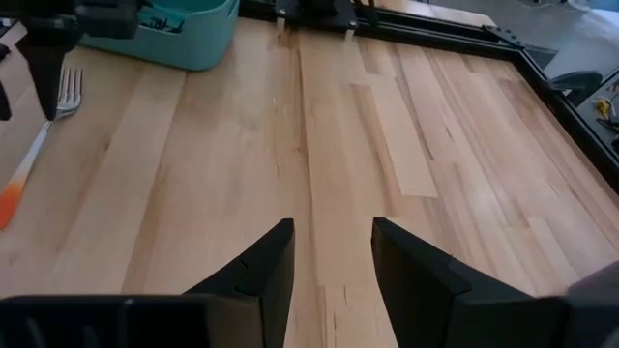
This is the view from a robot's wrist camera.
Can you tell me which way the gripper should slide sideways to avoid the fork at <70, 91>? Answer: right
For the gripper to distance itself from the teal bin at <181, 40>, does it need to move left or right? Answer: right
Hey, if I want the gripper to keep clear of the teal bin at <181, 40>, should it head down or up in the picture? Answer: down
